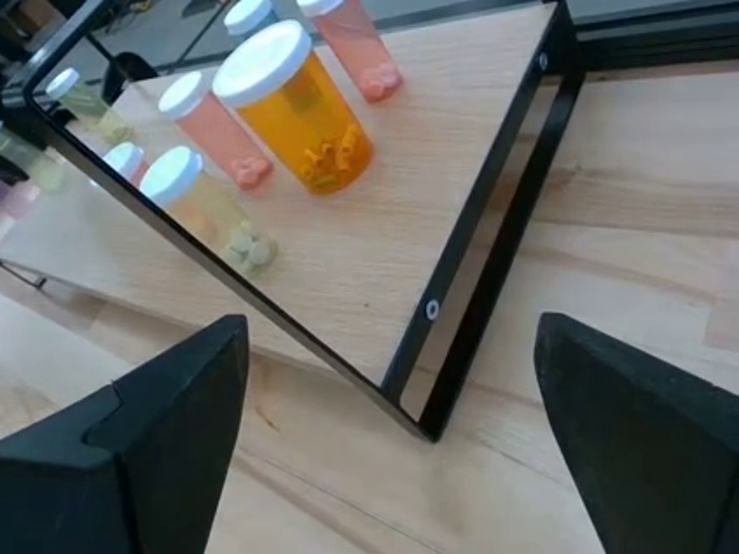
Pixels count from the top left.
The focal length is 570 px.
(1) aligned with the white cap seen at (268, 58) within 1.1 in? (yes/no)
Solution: No.
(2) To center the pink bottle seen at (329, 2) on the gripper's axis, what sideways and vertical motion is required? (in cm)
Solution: left by 1.2, up by 6.6
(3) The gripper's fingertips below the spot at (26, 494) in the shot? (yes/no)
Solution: No.
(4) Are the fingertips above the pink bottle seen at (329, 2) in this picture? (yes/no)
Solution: No.
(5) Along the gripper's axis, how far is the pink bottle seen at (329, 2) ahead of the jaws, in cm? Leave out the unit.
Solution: 17.1
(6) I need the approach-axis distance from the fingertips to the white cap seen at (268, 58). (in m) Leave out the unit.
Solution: 0.136
